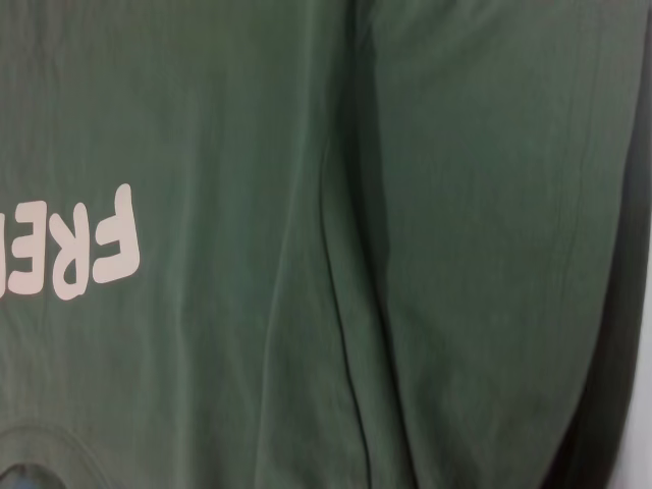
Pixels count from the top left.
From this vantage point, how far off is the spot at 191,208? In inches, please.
about 11 inches

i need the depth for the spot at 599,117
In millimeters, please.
about 189 millimeters

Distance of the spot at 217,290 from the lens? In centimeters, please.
about 27 centimeters

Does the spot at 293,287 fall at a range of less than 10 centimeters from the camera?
no

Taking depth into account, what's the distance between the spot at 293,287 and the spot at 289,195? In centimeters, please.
about 4 centimeters

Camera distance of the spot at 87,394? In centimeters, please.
about 31 centimeters

